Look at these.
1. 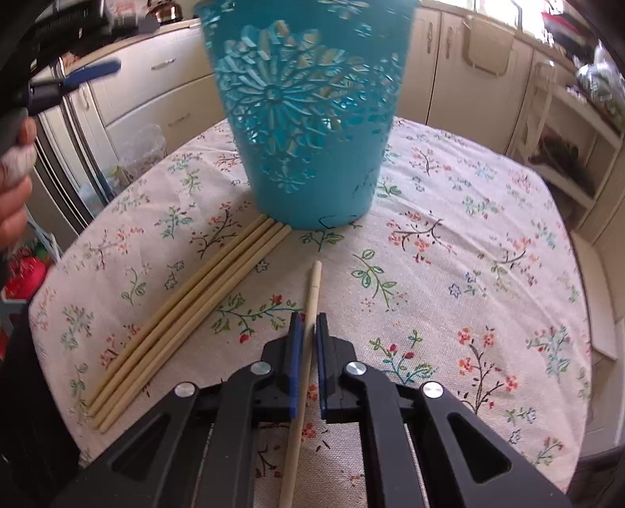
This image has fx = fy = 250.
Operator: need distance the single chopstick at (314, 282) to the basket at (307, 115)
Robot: 0.091 metres
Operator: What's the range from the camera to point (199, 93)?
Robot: 1.011 metres
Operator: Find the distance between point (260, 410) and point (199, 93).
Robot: 1.452 metres
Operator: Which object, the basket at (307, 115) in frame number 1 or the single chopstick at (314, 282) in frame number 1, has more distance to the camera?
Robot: the single chopstick
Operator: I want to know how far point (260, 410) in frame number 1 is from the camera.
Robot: 0.061 metres
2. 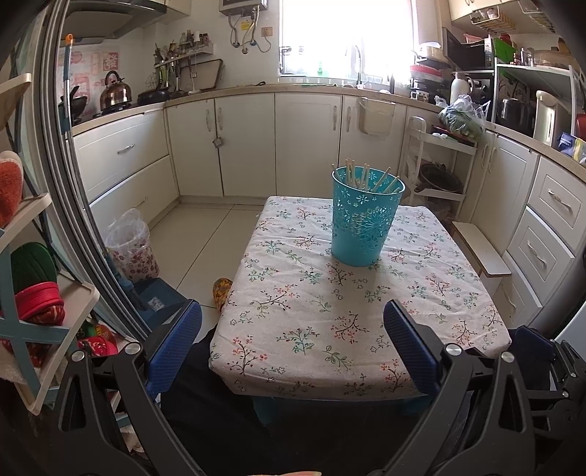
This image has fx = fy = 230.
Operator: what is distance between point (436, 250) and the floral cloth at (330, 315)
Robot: 0.318 metres
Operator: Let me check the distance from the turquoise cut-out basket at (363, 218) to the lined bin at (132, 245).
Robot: 0.882 metres
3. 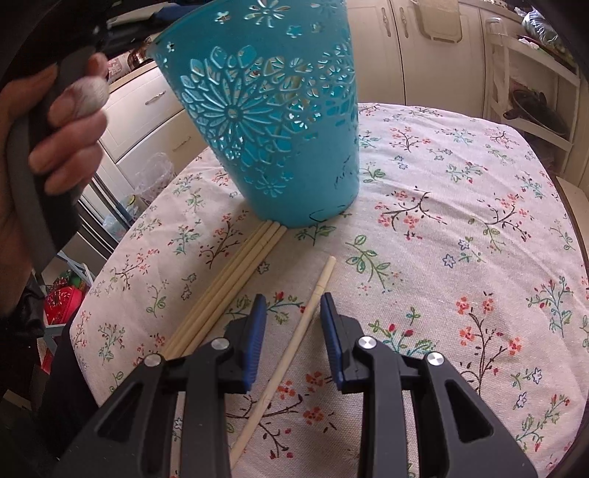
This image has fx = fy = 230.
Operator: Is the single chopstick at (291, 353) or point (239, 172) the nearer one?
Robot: the single chopstick at (291, 353)
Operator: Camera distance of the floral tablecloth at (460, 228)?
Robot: 0.131 metres
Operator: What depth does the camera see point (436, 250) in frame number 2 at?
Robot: 0.449 metres
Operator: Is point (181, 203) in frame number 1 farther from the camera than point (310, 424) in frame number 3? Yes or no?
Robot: yes
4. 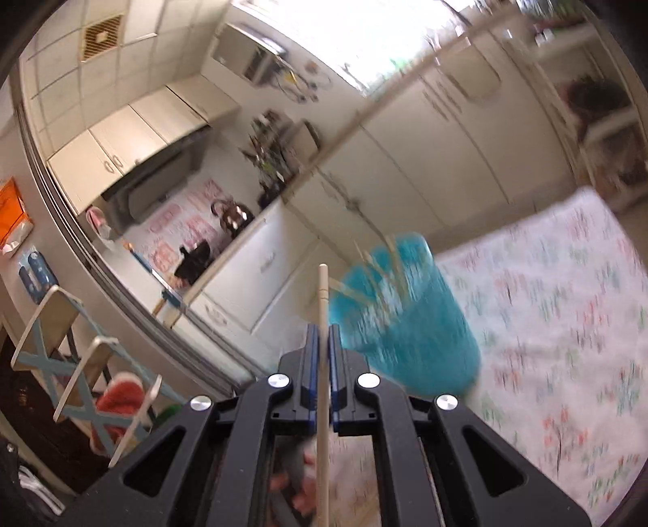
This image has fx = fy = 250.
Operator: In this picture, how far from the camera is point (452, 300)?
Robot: 0.202 metres
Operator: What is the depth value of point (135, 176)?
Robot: 1.103 metres
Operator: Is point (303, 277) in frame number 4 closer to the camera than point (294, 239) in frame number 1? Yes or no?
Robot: no
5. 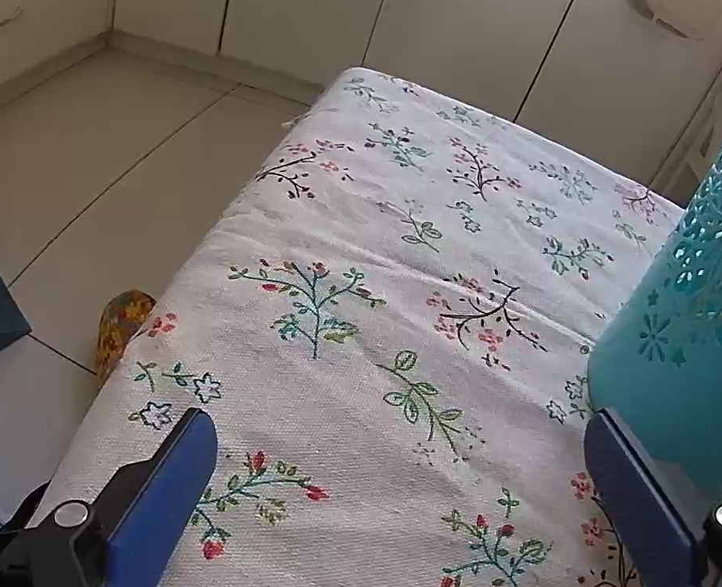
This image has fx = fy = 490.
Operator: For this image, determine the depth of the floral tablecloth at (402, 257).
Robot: 0.210 metres
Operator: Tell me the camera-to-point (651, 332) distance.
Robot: 0.156 metres
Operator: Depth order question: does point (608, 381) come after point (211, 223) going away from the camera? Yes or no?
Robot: no
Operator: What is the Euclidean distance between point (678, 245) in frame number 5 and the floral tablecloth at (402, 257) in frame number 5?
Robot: 0.114 metres
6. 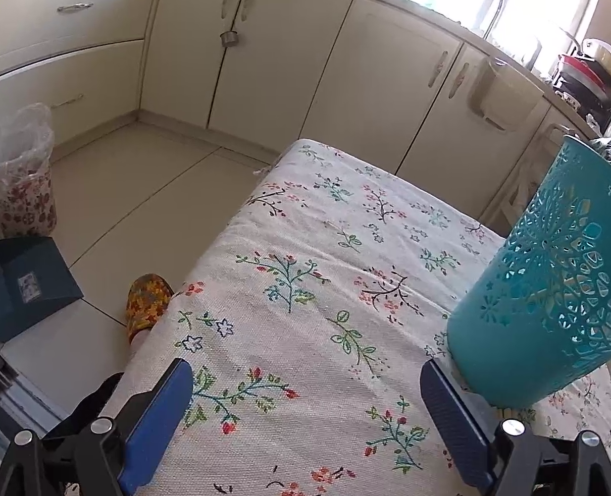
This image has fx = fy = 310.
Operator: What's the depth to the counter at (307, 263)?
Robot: 0.202 metres
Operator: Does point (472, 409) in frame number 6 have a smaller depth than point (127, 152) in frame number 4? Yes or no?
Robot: yes
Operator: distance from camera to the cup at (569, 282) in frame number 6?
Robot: 0.112 metres
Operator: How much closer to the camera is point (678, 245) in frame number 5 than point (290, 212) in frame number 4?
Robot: 1.417 metres
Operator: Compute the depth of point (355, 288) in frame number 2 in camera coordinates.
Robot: 0.369 metres
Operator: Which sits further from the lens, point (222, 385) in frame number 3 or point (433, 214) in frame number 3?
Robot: point (433, 214) in frame number 3
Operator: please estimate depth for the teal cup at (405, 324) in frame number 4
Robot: 0.180 metres
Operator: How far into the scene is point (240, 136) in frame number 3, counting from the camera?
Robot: 0.110 metres
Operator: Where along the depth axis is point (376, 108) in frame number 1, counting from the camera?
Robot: 0.108 metres
